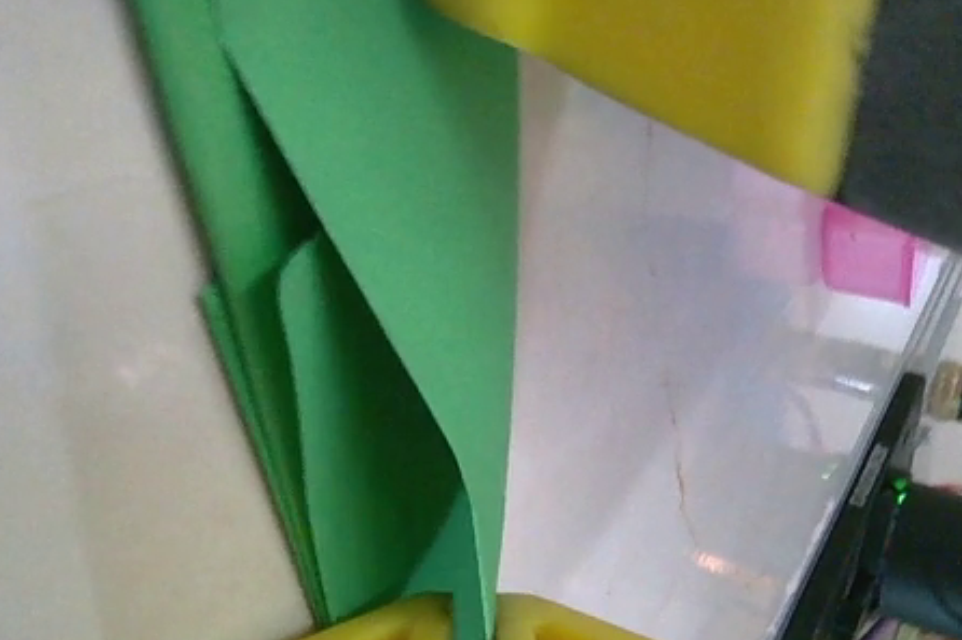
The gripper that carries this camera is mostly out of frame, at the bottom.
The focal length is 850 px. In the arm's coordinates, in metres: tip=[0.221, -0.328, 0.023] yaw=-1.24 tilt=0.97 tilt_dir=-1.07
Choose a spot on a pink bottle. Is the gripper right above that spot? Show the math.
Pink bottle: at (866, 257)
Spot straight below the gripper: (468, 637)
Error right in the image ≈ 0.173 m
Error up in the image ≈ 0.008 m
Image right, in the arm's axes = (cos(yaw), sin(yaw)) = (cos(-1.24), sin(-1.24)) = (0.325, -0.946)
Image up, in the arm's axes = (-sin(yaw), cos(yaw)) = (0.946, 0.325)
Move = error right * image right + error up * image up = 0.173 * (0.325, -0.946) + 0.008 * (0.946, 0.325) = (0.064, -0.161) m
New position = tip + move = (0.221, -0.328) + (0.064, -0.161) = (0.285, -0.489) m
Length of the move = sqrt(0.064^2 + (-0.161)^2) = 0.173 m
Lined up (within 0.02 m)? 0.173 >= 0.02, so no
